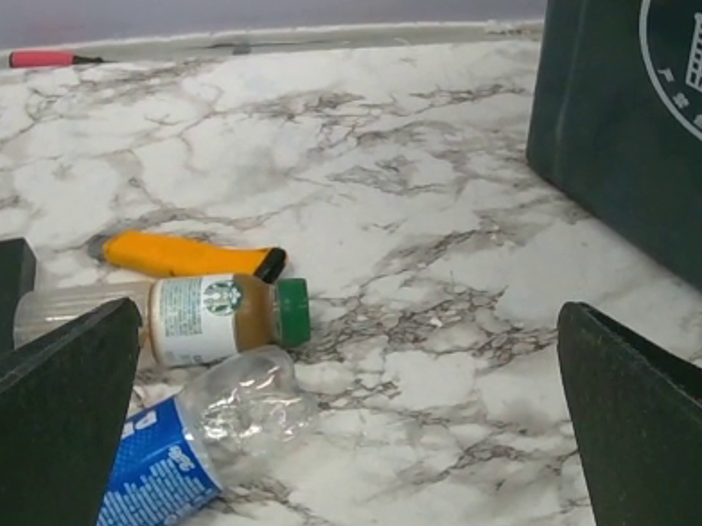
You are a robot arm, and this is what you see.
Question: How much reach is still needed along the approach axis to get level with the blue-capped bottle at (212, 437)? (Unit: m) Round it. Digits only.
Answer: 0.08

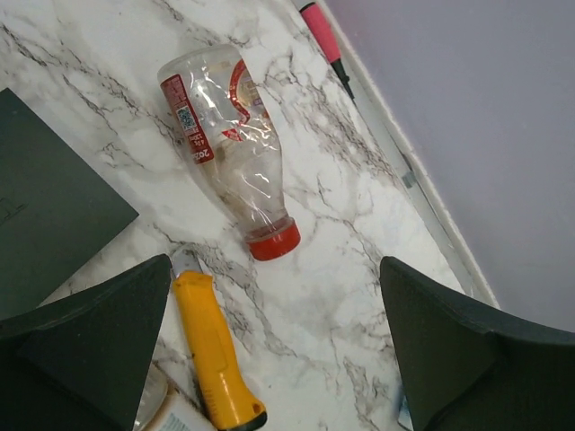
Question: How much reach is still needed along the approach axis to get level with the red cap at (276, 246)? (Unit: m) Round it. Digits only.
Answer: 0.07

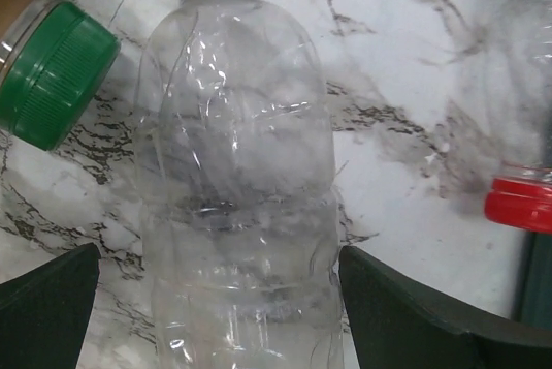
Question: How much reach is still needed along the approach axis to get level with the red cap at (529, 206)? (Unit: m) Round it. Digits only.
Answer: 0.02

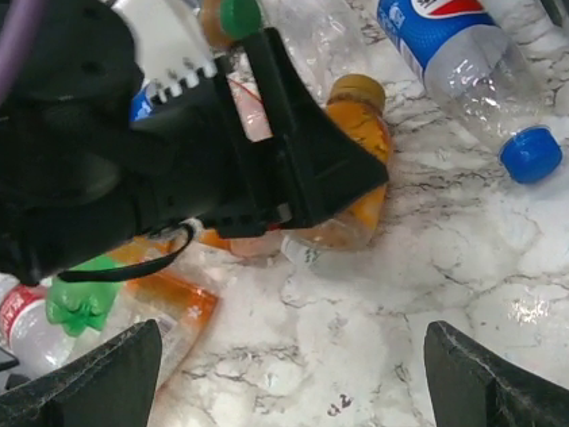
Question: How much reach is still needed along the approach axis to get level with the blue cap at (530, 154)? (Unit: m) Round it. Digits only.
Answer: 0.16

